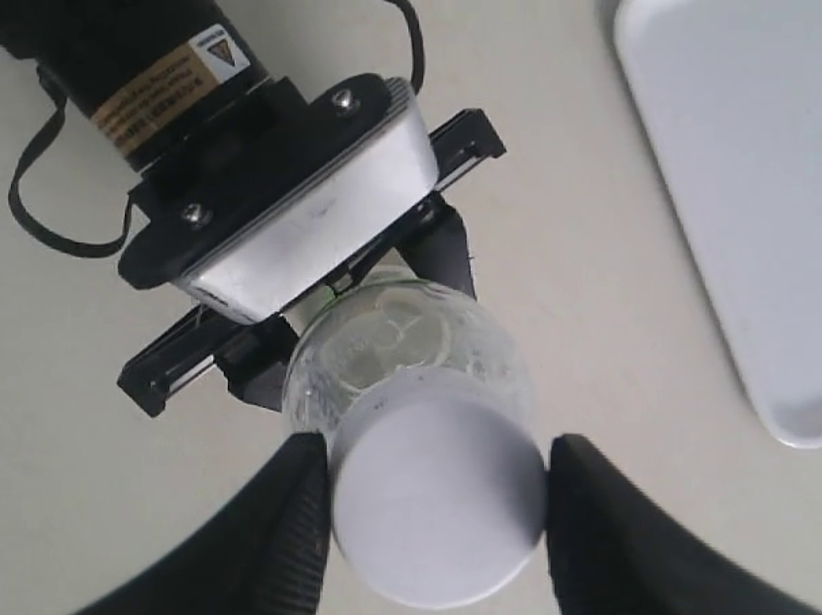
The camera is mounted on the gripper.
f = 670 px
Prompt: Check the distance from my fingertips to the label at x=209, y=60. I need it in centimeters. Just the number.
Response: 15.0

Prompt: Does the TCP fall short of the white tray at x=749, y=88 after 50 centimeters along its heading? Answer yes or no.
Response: No

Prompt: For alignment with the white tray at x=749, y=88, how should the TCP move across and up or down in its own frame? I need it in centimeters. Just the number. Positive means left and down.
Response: (-16.1, -5.3)

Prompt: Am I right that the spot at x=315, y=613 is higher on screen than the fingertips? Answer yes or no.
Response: No

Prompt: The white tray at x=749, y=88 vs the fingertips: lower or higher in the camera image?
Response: Higher

